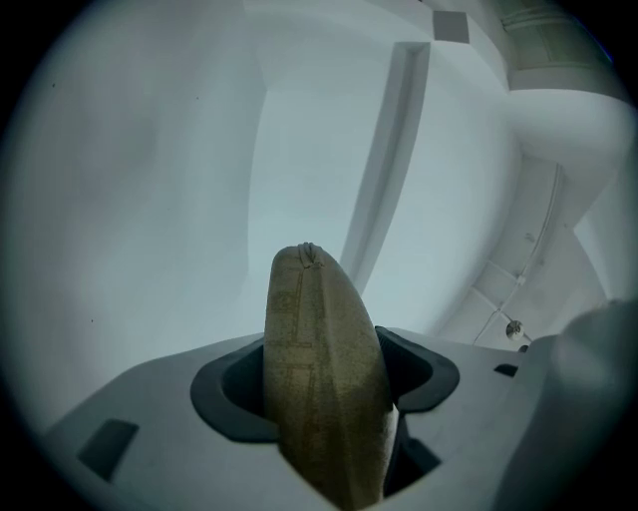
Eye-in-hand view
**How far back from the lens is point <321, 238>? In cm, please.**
89.6 cm.

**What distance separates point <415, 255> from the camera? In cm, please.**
92.6 cm.

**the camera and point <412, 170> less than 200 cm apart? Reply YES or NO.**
YES.

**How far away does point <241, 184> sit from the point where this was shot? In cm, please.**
59.3 cm.

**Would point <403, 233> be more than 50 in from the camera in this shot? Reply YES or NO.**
NO.

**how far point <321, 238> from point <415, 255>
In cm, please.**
63.6 cm.

